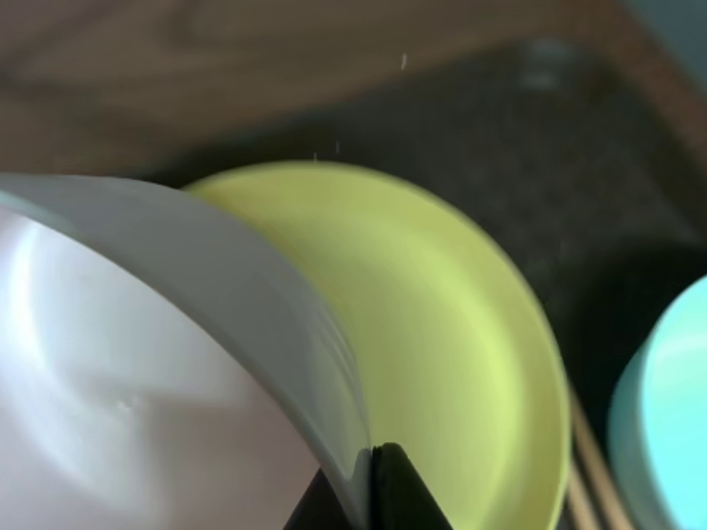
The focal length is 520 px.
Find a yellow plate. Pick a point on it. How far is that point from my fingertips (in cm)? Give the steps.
Where the fingertips would meet: at (355, 470), depth: about 9.5 cm
Yellow plate: at (422, 285), depth: about 20.9 cm
Forward = object depth - fingertip depth = 20.9 - 9.5 = 11.4 cm
Right of the fingertips: about 2.6 cm
Down from the fingertips: about -3.5 cm
Total distance = sqrt(forward^2 + right^2 + down^2) = sqrt(11.4^2 + 2.6^2 + (-3.5)^2) = 12.2 cm
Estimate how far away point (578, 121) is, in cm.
25.2
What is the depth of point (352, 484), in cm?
6.9
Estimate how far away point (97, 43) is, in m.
0.262
